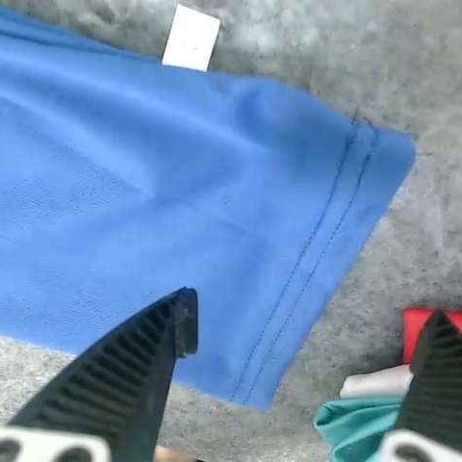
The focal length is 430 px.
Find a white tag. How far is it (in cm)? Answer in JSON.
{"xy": [193, 33], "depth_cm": 14.2}
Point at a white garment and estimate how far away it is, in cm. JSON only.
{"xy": [393, 380], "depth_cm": 19.3}
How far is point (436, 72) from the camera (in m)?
0.145
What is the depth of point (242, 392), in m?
0.215
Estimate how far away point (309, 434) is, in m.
0.241
